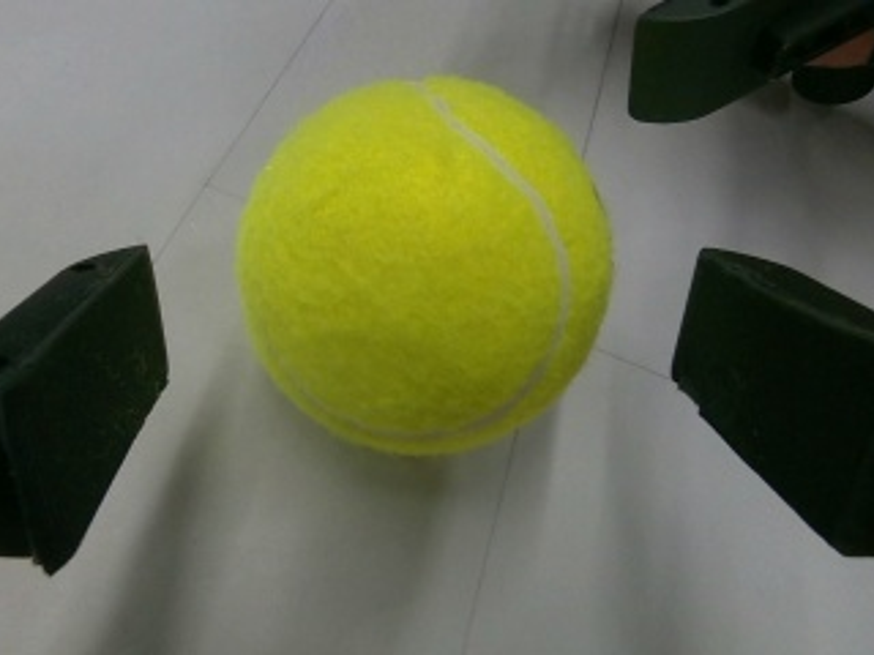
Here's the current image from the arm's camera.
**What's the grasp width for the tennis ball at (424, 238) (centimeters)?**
Approximately 5.8 cm.

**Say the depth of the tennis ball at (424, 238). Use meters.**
Maybe 0.079 m.

